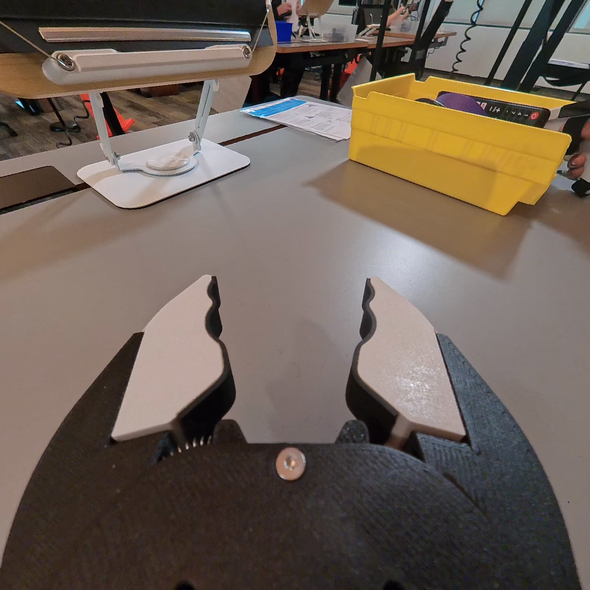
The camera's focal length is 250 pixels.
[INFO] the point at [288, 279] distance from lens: 0.250 meters
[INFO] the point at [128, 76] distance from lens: 0.241 meters
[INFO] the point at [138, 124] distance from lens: 2.617 meters
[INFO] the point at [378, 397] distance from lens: 0.066 meters
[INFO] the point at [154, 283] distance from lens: 0.239 meters
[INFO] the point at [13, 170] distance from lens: 0.373 meters
